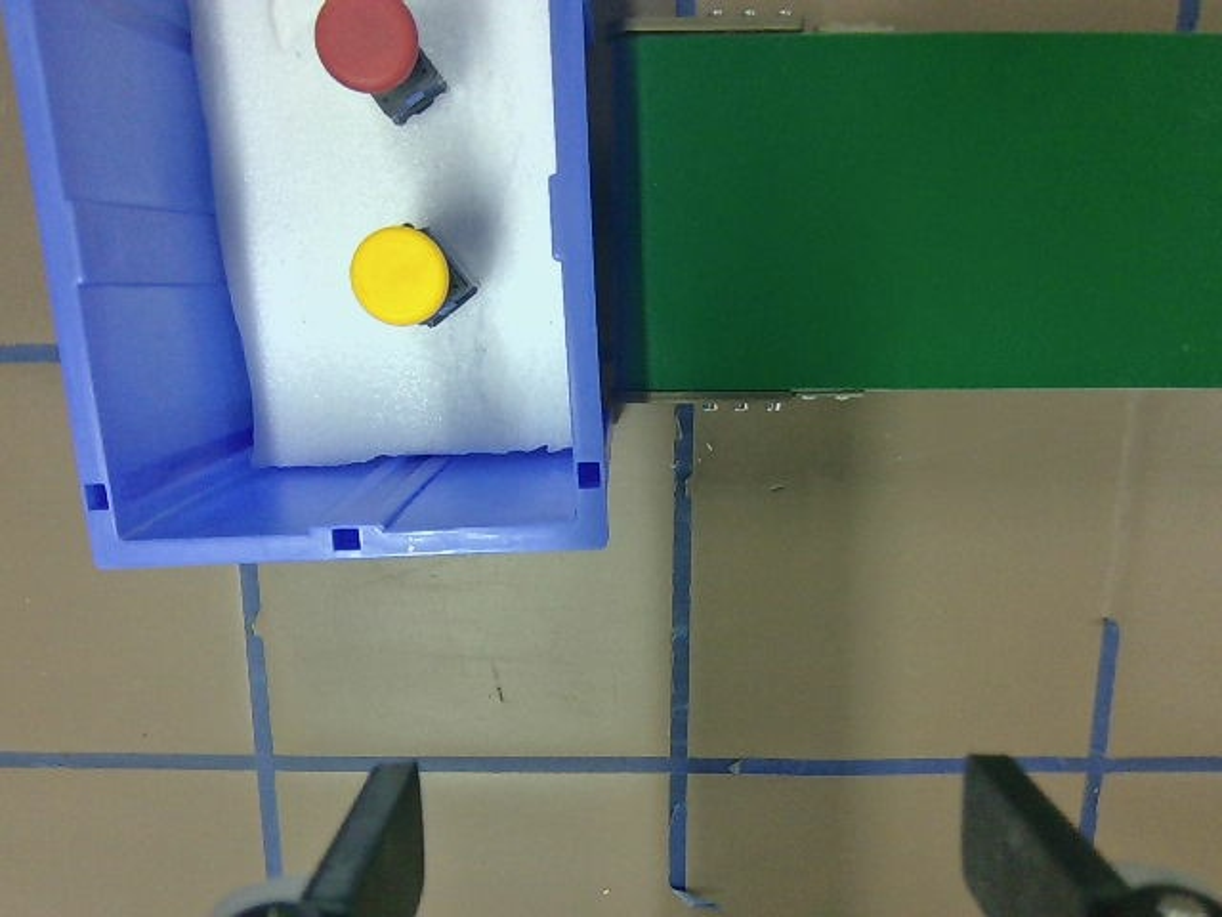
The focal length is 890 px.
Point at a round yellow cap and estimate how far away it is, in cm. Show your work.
Pixel: (401, 272)
Opposite edges: (365, 240), (436, 311)
Size in pixels = √((436 − 365)² + (311 − 240)²) = 100 px
Actual size ≈ 3.9 cm
Distance = focal length × actual size / size in pixels = 890 × 3.9 / 100 = 34.7 cm
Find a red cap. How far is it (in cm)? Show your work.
Pixel: (367, 39)
Opposite edges: (317, 46), (419, 46)
Size in pixels = 419 − 317 = 102 px
Actual size ≈ 3.8 cm
Distance = focal length × actual size / size in pixels = 890 × 3.8 / 102 = 33.2 cm
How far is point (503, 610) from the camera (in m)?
0.489
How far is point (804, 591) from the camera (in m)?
0.485
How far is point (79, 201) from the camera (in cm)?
32.5
